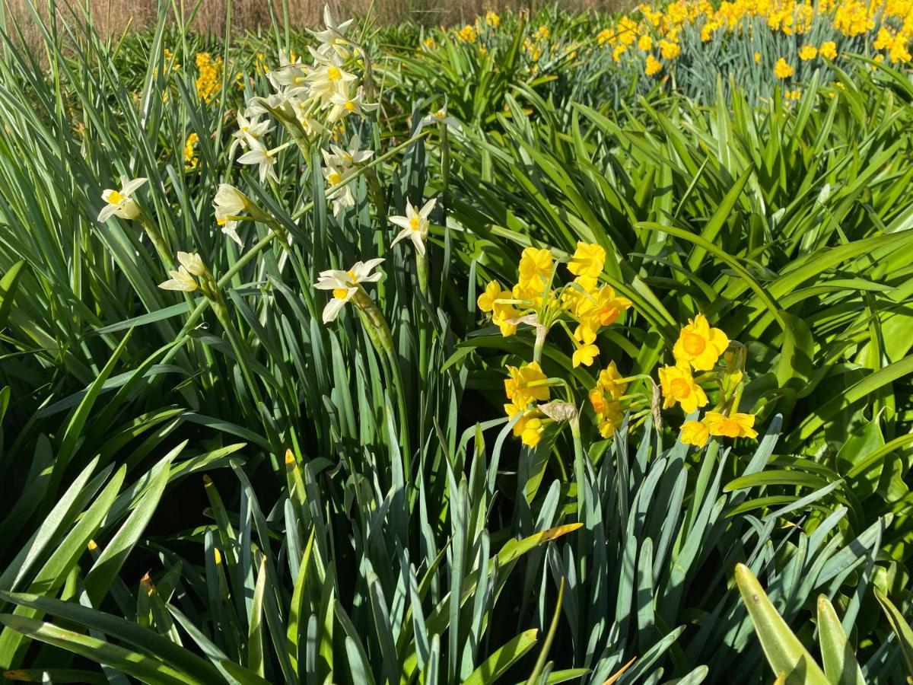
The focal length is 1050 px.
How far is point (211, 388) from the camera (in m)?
0.802
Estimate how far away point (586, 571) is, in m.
0.678
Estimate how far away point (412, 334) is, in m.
0.790
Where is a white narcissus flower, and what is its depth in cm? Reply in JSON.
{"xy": [345, 285], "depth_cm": 65.6}
